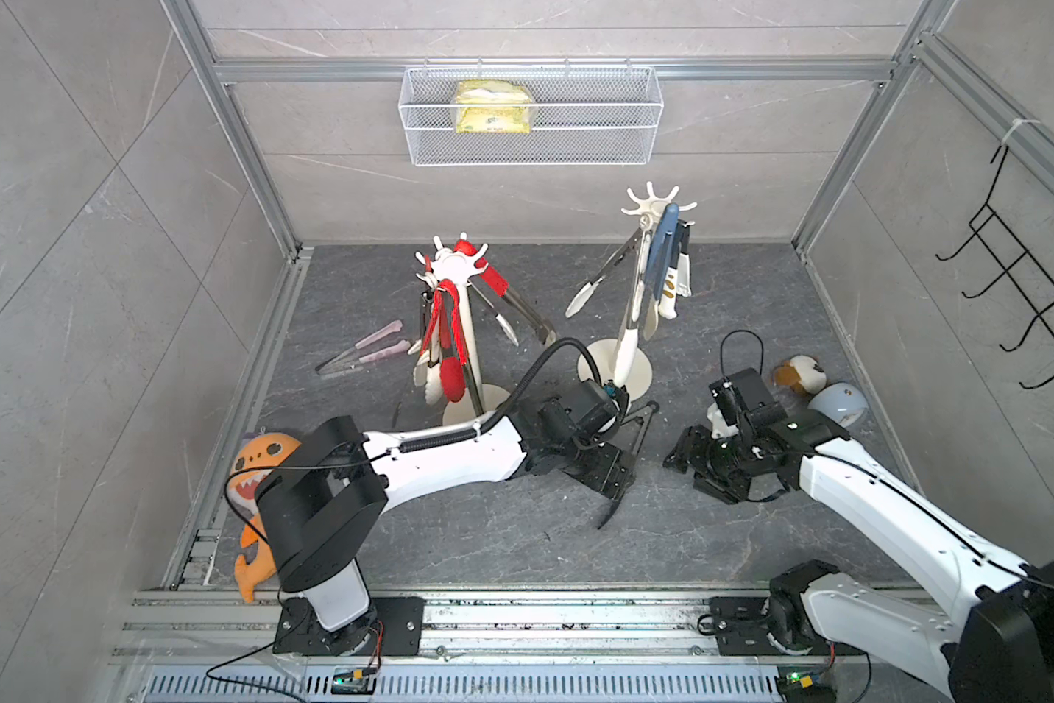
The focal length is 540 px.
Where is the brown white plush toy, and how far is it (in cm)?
(803, 372), 99.0 cm
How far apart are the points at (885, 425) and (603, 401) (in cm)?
69.7
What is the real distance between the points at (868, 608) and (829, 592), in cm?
5.5
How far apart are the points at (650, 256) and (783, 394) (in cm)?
47.8
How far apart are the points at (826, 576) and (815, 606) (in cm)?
4.6
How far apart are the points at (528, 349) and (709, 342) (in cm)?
36.1
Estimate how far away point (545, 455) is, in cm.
60.3
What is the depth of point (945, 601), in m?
0.45
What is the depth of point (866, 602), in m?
0.57
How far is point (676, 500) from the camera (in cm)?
86.9
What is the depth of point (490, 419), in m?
0.57
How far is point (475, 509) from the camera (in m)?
0.86
